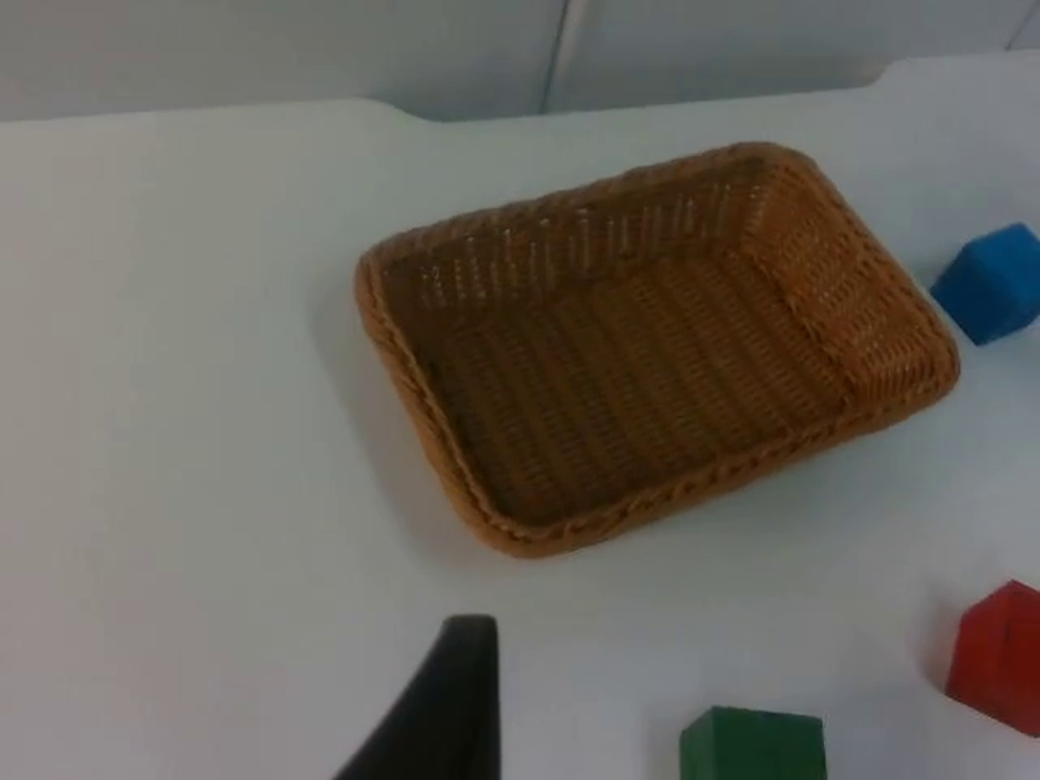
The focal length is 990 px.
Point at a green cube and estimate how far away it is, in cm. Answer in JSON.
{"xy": [751, 746], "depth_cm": 42.4}
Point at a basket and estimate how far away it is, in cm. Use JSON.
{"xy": [650, 348], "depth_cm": 57.7}
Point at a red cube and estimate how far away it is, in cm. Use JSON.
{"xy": [1000, 655], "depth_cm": 46.9}
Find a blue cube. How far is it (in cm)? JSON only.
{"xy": [995, 285], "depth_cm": 60.8}
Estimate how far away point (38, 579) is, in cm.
46.0
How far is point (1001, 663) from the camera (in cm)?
46.8
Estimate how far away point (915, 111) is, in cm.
75.6
